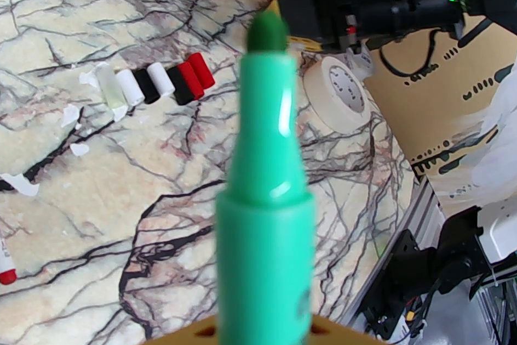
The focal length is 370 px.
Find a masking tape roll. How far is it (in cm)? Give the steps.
Pixel: (338, 99)
Opposite edges: (314, 64), (359, 127)
Size in pixels = √((359 - 314)² + (127 - 64)²) = 77 px
True size ≈ 11.2 cm
Depth = focal length × true size / size in pixels = 370 × 11.2 / 77 = 53.8 cm
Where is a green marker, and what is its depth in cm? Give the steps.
Pixel: (265, 208)
Opposite edges: (216, 223), (314, 223)
Size in pixels = 314 - 216 = 98 px
True size ≈ 1.3 cm
Depth = focal length × true size / size in pixels = 370 × 1.3 / 98 = 4.9 cm
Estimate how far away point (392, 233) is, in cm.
51.7
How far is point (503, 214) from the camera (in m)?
0.35
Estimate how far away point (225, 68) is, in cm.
41.8
